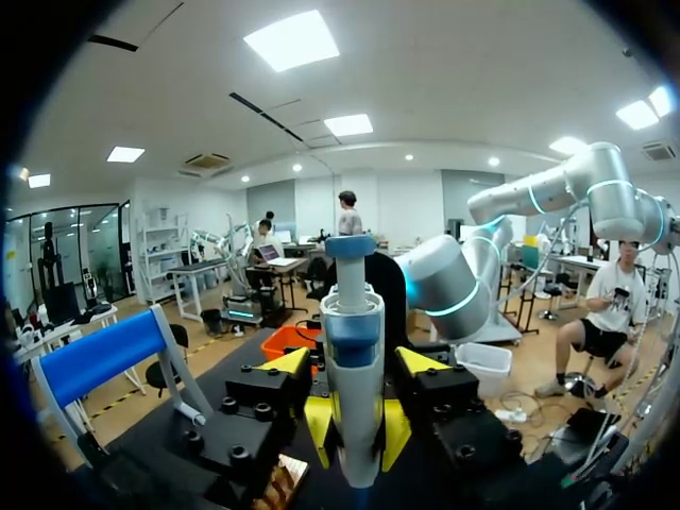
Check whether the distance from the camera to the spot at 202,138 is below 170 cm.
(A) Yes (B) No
(B)
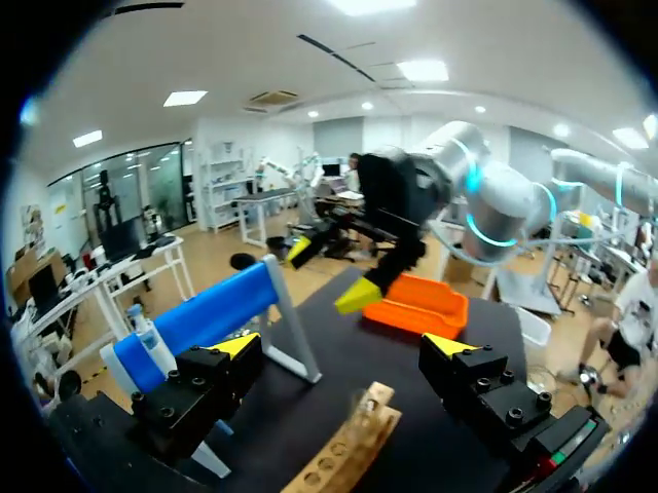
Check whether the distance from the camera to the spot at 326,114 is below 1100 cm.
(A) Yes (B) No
(A)
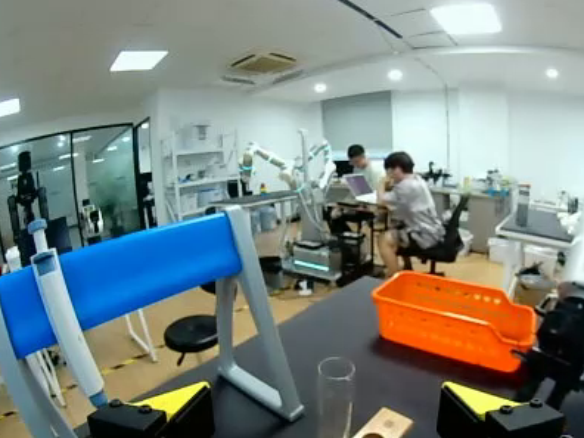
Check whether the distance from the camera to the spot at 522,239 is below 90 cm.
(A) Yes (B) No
(B)
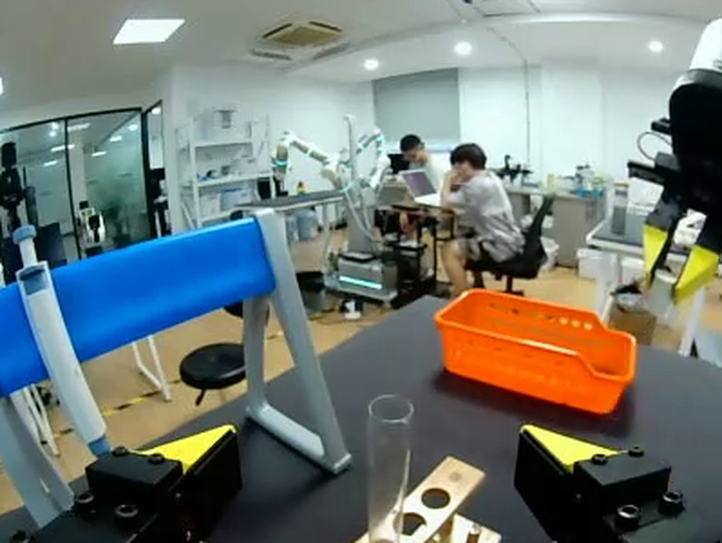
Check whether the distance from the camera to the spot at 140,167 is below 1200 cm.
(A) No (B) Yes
(B)
